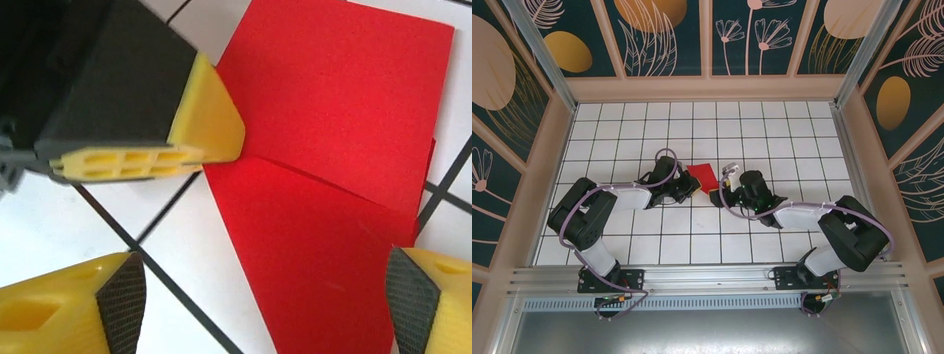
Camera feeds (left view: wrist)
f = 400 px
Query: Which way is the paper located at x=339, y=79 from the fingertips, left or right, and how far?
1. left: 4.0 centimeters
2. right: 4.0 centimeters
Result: 2
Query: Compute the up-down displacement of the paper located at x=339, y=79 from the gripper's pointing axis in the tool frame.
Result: Up: 0.1 centimeters
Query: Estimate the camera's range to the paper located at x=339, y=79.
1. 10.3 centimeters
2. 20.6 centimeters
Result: 2
